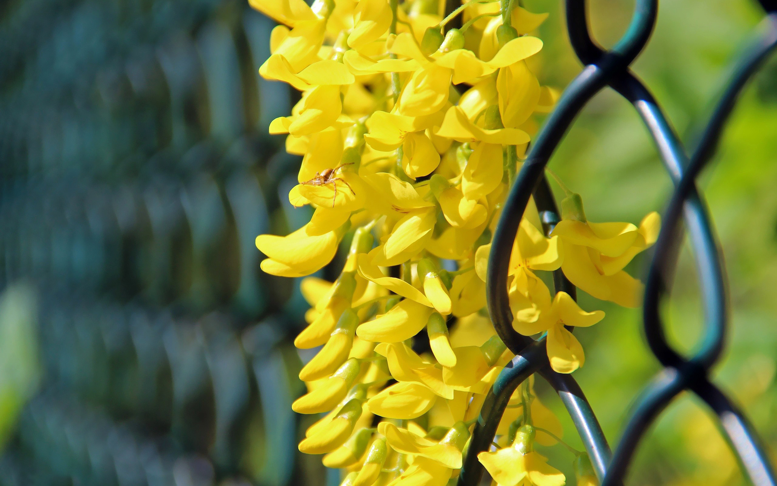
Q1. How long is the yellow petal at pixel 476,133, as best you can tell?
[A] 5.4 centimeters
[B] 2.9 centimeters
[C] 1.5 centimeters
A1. C

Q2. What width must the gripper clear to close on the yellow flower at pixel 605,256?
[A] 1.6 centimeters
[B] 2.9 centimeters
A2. A

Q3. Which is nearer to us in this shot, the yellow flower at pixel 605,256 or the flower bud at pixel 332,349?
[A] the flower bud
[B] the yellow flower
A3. B

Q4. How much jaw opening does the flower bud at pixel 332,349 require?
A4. 0.6 centimeters

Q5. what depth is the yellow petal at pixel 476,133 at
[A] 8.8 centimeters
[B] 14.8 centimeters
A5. B

